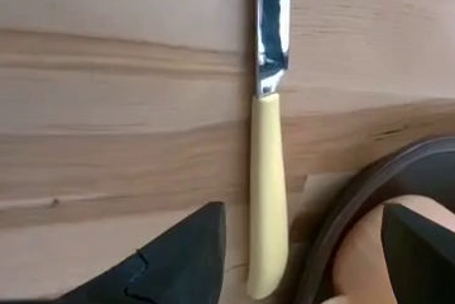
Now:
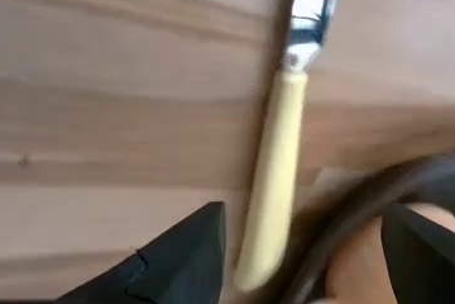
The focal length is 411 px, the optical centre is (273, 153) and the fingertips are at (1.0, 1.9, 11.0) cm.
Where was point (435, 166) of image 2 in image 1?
[410, 158]
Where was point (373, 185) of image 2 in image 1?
[357, 184]
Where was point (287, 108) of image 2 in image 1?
[267, 126]
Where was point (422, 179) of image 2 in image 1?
[401, 171]
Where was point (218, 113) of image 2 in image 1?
[210, 138]
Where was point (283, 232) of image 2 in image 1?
[284, 239]
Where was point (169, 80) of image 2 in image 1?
[166, 116]
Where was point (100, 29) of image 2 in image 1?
[100, 83]
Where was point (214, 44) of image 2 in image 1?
[199, 82]
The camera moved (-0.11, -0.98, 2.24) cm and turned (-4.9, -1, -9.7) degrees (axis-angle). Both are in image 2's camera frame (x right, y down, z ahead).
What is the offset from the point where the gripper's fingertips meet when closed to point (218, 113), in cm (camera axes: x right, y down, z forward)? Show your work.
In image 1: (210, 138)
Lens distortion: small
With the camera's turn undone = (210, 138) rotated by (4.9, 1, 9.7) degrees = (223, 93)
Shift in y = 93 − 113 = -20 px
Pixels from centre = 93 − 153 = -60 px
Depth = (focal length × move down − pixels from centre × move ahead) / shift = (411 × (-0.98) − (-60) × 2.24) / (-20) = (-402.78 − (-134.4)) / (-20) = -268.38 / (-20) = 13.4 cm
Right of the camera = (x − centre x) × depth / focal length = (218 − 273) × 13.4 / 411 = -1.8 cm
Down from the camera = (y − centre y) × depth / focal length = (113 − 153) × 13.4 / 411 = -1.3 cm
Offset = (right, down, depth) − fingertips = (-1.8, -1.3, 13.4) − (1.0, 1.9, 11.0) = (-2.8, -3.2, 2.4) cm
Between the fingers? no
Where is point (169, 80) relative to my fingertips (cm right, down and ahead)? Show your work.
In image 1: (166, 116)
Lens distortion: small
With the camera's turn undone = (166, 116) rotated by (4.9, 1, 9.7) degrees = (183, 63)
Shift in y = 63 − 80 = -17 px
Pixels from centre = 63 − 153 = -90 px
Depth = (focal length × move down − pixels from centre × move ahead) / shift = (411 × (-0.98) − (-90) × 2.24) / (-17) = (-402.78 − (-201.6)) / (-17) = -201.18 / (-17) = 11.8 cm
Right of the camera = (x − centre x) × depth / focal length = (169 − 273) × 11.8 / 411 = -3.0 cm
Down from the camera = (y − centre y) × depth / focal length = (80 − 153) × 11.8 / 411 = -2.1 cm
Offset = (right, down, depth) − fingertips = (-3.0, -2.1, 11.8) − (1.0, 1.9, 11.0) = (-4.0, -4.0, 0.8) cm
Between the fingers? no
